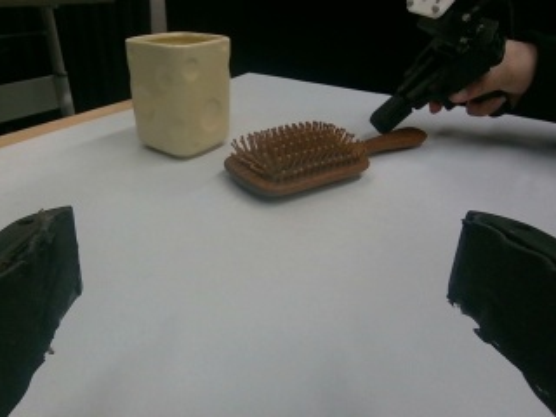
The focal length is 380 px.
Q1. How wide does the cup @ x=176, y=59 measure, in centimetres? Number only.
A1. 9.6

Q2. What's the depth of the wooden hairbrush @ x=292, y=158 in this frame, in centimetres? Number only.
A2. 33.2

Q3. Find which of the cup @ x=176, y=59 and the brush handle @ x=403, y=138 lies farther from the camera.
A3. brush handle

